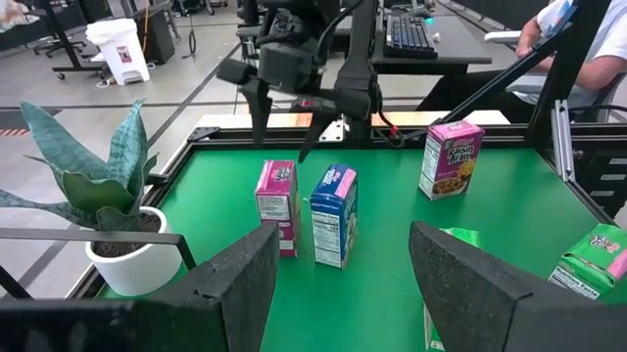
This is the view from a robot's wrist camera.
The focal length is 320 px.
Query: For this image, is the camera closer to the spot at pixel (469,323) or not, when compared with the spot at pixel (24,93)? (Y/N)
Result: Y
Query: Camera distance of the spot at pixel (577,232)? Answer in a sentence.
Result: It's 0.463 metres away.
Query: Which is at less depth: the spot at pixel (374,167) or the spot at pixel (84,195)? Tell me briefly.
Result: Should be the spot at pixel (84,195).
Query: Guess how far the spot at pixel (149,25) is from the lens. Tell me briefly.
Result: Somewhere near 3.675 metres.
